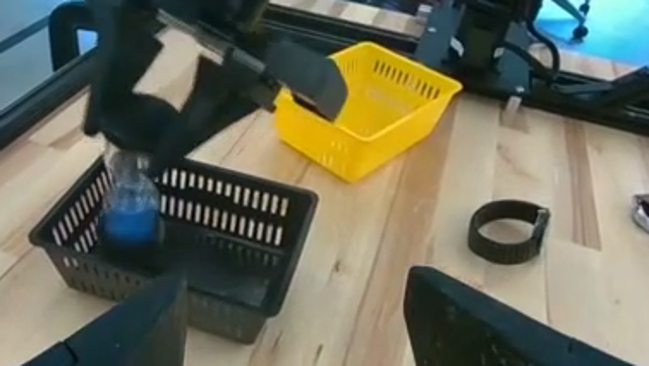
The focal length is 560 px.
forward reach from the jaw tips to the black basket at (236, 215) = 27.4 centimeters
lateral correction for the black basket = Left
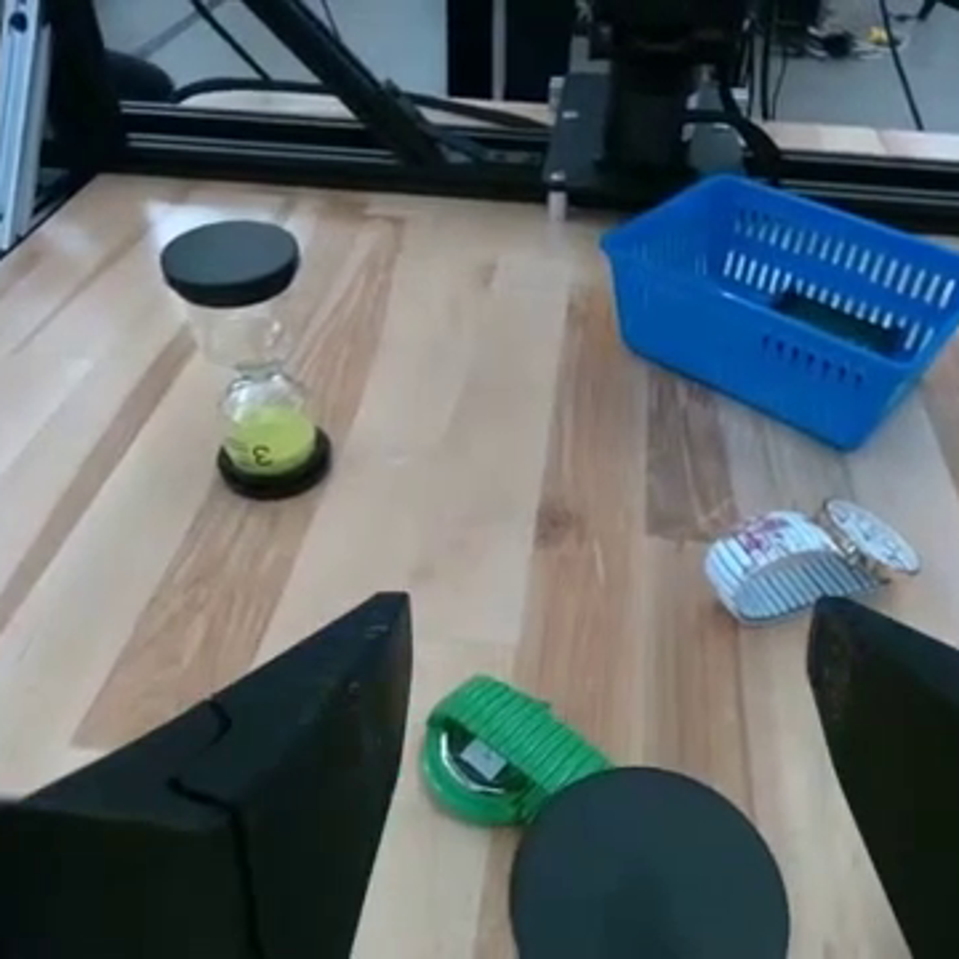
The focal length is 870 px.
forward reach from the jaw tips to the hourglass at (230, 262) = 20.7 centimeters
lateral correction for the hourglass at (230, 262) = Left
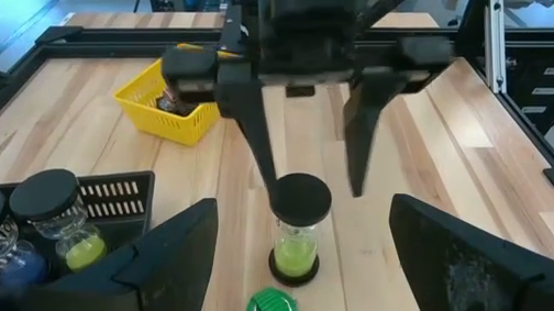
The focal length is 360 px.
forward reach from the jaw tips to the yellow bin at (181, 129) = 30.4 centimeters
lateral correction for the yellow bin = Left
